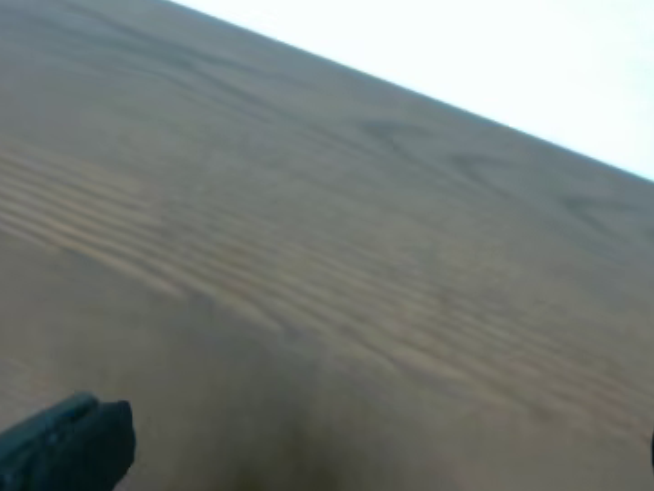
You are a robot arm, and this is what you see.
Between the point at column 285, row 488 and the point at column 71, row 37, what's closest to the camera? The point at column 285, row 488.
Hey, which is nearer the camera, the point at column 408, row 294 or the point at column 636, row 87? The point at column 408, row 294.
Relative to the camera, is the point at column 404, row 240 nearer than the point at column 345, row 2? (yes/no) Yes.
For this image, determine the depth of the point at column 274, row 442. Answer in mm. 311 millimetres.
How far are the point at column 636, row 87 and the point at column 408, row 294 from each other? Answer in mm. 344 millimetres.
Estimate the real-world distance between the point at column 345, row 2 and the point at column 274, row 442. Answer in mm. 432 millimetres.
